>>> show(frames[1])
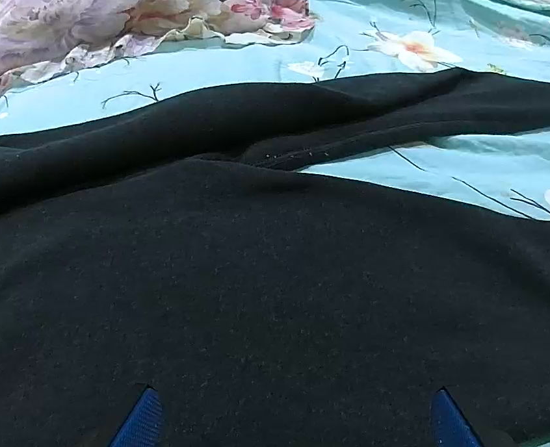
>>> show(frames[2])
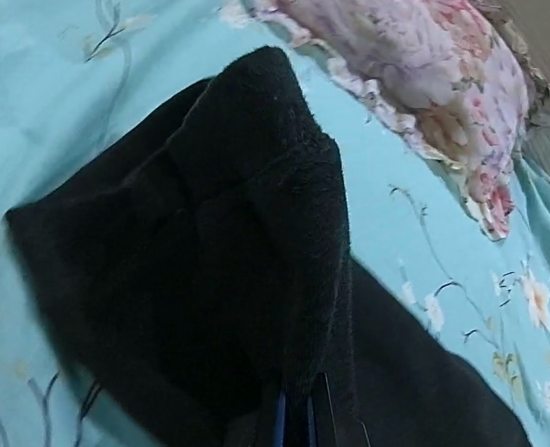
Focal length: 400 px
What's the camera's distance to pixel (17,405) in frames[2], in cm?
10.6 cm.
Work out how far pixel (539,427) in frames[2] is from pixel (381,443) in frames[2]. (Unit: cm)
31.3 cm.
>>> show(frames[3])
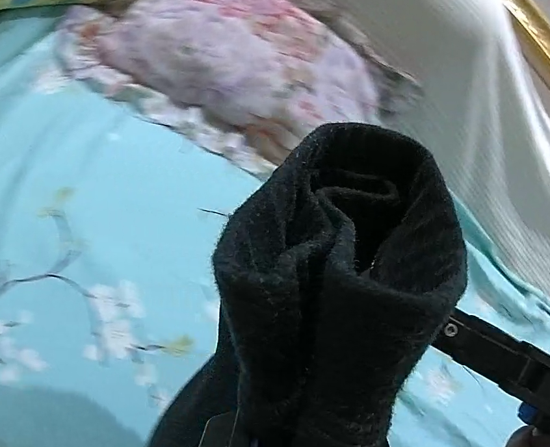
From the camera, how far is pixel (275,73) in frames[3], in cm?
48.0 cm.
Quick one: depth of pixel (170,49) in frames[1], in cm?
39.0 cm.
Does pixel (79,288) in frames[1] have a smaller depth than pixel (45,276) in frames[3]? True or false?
True.
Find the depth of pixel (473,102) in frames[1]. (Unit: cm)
30.0 cm.
